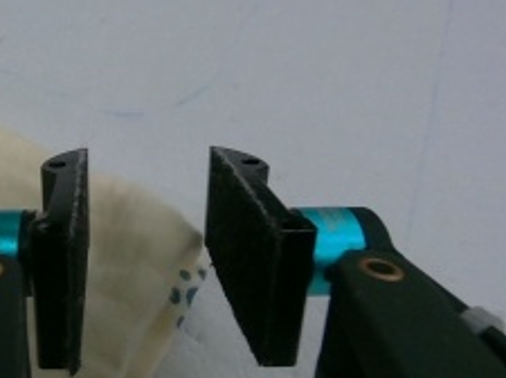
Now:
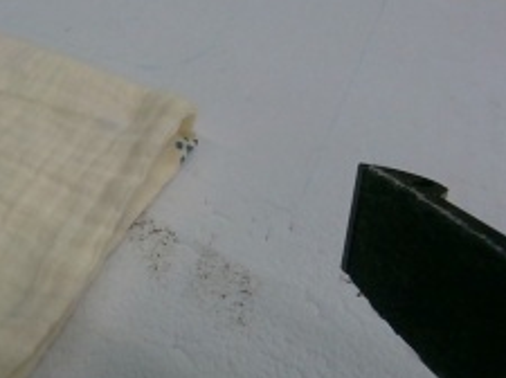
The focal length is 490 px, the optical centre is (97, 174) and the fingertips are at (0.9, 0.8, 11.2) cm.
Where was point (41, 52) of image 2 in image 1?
out of view
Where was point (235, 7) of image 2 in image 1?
[246, 7]
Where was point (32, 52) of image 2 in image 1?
out of view
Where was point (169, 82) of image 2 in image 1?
[156, 142]
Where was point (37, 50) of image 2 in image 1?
out of view
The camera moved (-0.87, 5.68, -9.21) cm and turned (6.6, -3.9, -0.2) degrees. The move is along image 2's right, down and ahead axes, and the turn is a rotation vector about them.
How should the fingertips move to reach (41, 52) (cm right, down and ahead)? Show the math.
In image 1: out of view, so can't triangulate
Depth by eye ~ 24.0 cm
Right of the camera = (x - centre x) * depth / focal length = (41 - 97) * 24.0 / 490 = -2.7 cm
Down from the camera = (y - centre y) * depth / focal length = (52 - 174) * 24.0 / 490 = -6.0 cm
Offset = (right, down, depth) - fingertips = (-2.7, -6.0, 24.0) - (0.9, 0.8, 11.2) = (-3.6, -6.8, 12.8) cm
Between the fingers? no
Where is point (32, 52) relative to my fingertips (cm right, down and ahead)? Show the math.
In image 1: out of view, so can't triangulate
Depth by eye ~ 24.0 cm
Right of the camera = (x - centre x) * depth / focal length = (32 - 97) * 24.0 / 490 = -3.2 cm
Down from the camera = (y - centre y) * depth / focal length = (52 - 174) * 24.0 / 490 = -6.0 cm
Offset = (right, down, depth) - fingertips = (-3.2, -6.0, 24.0) - (0.9, 0.8, 11.2) = (-4.1, -6.8, 12.8) cm
Between the fingers? no
